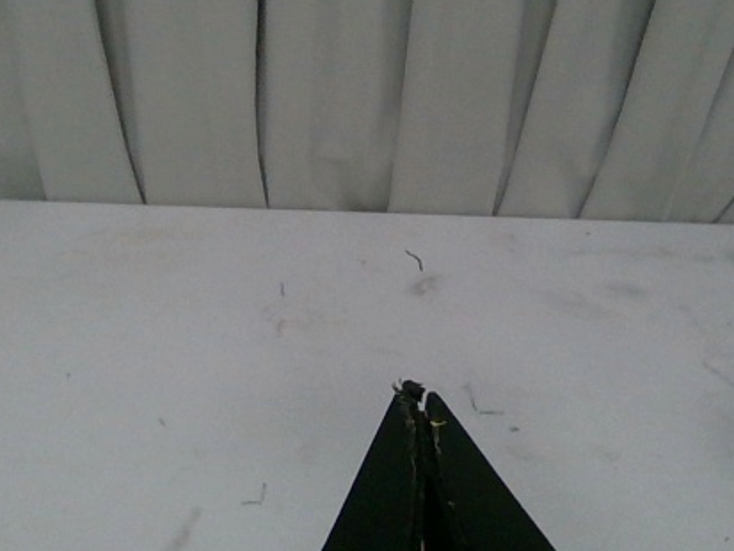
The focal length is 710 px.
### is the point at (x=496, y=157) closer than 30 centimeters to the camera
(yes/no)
no

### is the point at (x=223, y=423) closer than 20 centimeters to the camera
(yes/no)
no

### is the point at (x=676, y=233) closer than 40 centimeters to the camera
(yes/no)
no

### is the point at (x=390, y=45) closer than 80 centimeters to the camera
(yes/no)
yes

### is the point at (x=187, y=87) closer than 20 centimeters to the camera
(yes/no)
no

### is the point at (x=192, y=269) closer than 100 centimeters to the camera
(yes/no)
yes

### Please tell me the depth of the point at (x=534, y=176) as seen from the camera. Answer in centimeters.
roughly 68.6 centimeters

